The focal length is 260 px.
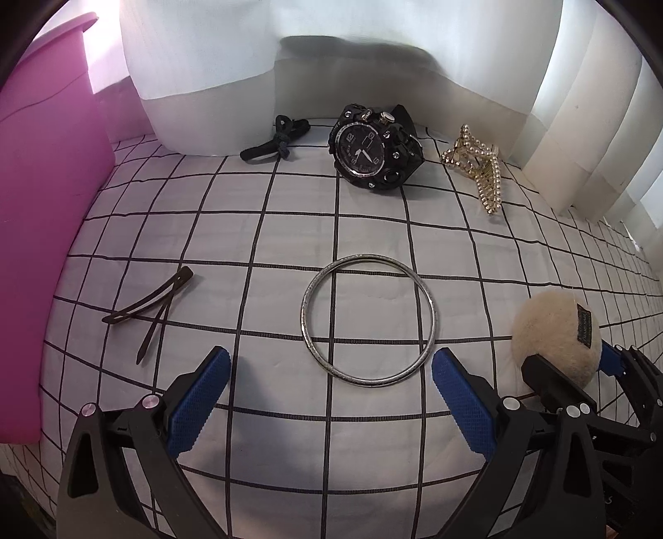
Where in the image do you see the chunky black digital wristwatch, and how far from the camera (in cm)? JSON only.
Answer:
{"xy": [375, 147], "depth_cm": 14.4}

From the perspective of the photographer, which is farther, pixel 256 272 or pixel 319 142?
pixel 319 142

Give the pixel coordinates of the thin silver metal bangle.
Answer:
(369, 319)

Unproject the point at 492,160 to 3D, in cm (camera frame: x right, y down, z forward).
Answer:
(13.8, -10.1, 16.8)

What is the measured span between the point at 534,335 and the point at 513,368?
2.6cm

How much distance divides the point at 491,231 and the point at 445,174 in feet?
0.212

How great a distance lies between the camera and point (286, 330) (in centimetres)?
12.5

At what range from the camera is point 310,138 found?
202 mm

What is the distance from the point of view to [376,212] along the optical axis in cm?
16.3

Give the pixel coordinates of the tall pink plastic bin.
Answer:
[46,232]

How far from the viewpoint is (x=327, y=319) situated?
5.08 inches

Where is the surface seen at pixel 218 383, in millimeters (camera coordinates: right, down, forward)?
(-48, 45, 95)

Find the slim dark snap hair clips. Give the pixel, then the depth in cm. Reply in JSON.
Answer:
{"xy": [148, 304], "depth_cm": 12.4}

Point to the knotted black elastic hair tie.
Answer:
[276, 139]

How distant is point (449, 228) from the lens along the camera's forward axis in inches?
6.39

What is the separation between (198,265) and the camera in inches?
5.43

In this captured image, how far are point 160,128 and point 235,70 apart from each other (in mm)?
97

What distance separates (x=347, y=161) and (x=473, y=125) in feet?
0.483

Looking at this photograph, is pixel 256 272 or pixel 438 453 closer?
pixel 438 453

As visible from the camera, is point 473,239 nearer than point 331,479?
No

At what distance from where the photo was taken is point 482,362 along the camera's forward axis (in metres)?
0.121

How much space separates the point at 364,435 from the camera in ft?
0.339
